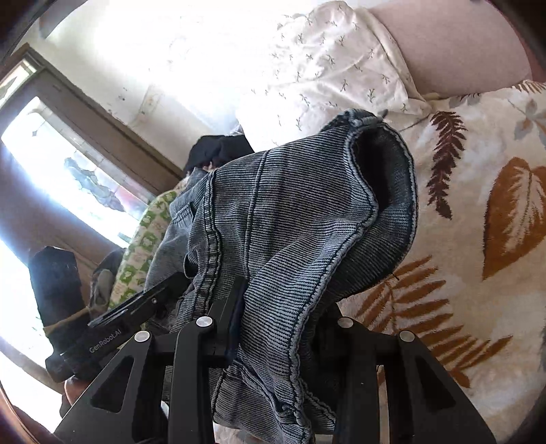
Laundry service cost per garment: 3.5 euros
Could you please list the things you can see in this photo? I can see a dark grey garment, black gripper parts, a bed with leaf-patterned bedding, pillows and a bright window.
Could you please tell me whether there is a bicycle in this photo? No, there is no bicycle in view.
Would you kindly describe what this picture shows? A black gripper is holding up a bunched dark grey garment with visible seams over a bed covered in leaf-print bedding.
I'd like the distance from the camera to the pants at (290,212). Around 4.1 inches
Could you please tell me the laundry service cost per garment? 3.5 euros
